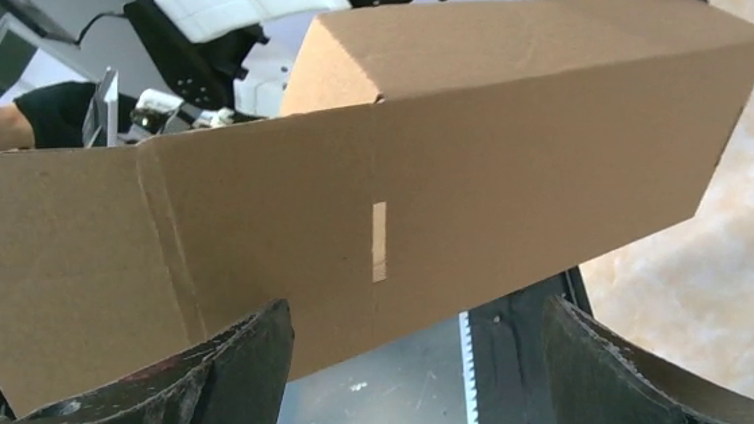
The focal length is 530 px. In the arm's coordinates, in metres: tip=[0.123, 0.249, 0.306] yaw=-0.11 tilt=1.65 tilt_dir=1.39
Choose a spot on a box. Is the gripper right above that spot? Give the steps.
Box: pixel (462, 151)
Spot straight below the gripper: (417, 308)
Gap right in the image ≈ 0.031 m
Gap up in the image ≈ 0.033 m
Image right, in the arm's axes = (cos(yaw), sin(yaw)) = (cos(-0.11), sin(-0.11)) = (0.994, -0.110)
Image up, in the arm's axes = (-sin(yaw), cos(yaw)) = (0.110, 0.994)
Move = gap right * image right + gap up * image up = 0.031 * (0.994, -0.110) + 0.033 * (0.110, 0.994) = (0.034, 0.029) m
Goal = tip + move = (0.123, 0.249) + (0.034, 0.029) = (0.157, 0.278) m
Length of the move = sqrt(0.034^2 + 0.029^2) = 0.045 m
Lined up (within 0.02 m)? 0.045 >= 0.02, so no
